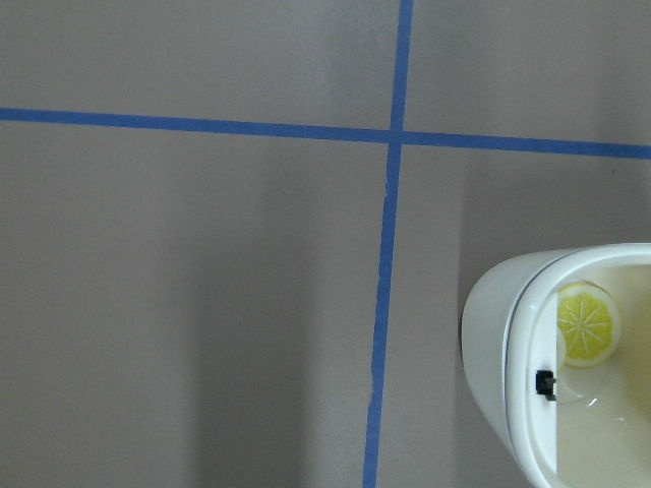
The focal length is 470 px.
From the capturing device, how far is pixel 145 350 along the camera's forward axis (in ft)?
1.213

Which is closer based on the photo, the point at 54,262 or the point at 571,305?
the point at 571,305

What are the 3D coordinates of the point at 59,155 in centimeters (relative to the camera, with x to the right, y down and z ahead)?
(-21.5, -7.0, 37.8)

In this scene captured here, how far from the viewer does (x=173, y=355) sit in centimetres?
36.8

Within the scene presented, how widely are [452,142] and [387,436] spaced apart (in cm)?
22.9

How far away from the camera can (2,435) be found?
37.5 cm

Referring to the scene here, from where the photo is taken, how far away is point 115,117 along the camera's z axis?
0.376 m

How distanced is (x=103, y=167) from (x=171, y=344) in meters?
0.151

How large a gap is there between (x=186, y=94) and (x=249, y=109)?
0.172 feet

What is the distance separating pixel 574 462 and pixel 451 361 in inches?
4.17

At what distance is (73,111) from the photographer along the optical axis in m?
0.378

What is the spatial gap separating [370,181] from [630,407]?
247 mm

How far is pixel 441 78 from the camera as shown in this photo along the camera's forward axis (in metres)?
0.361

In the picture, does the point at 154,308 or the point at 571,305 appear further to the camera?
the point at 154,308

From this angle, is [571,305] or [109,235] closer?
[571,305]

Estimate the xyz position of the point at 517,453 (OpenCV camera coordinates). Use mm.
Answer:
(91, 102, 225)

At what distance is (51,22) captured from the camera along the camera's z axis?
38.2 centimetres

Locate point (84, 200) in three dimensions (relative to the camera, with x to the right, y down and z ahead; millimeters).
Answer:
(-193, -33, 376)

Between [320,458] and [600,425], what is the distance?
0.676ft

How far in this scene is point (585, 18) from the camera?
356mm

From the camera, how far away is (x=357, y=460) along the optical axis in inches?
14.08
